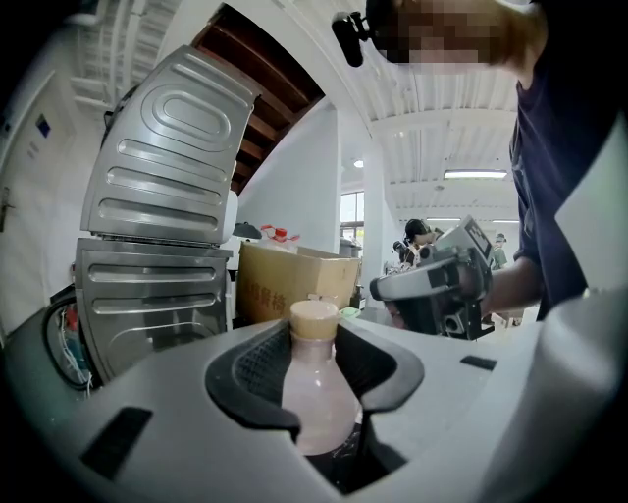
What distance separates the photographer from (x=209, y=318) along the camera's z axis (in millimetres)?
455

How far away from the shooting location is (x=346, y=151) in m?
2.175

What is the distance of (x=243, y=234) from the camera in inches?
47.61

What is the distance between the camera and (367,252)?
181.3 centimetres

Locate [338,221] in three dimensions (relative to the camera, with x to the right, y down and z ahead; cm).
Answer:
(19.7, -23.5, 117.8)

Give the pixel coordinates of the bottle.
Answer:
[316, 389]

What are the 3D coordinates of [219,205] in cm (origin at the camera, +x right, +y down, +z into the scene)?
(-34.7, -16.4, 47.9)

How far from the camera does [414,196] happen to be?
140.86 inches

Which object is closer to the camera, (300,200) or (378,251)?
(300,200)

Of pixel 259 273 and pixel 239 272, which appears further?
pixel 239 272

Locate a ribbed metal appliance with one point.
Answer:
[158, 227]

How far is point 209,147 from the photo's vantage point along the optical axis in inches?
16.09

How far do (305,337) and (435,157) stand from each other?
10.586 feet

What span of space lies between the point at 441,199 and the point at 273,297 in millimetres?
5144

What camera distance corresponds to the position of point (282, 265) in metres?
0.624

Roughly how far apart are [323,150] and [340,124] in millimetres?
378

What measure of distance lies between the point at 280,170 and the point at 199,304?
1593mm

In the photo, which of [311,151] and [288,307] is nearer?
[288,307]

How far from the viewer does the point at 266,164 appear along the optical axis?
174.1cm
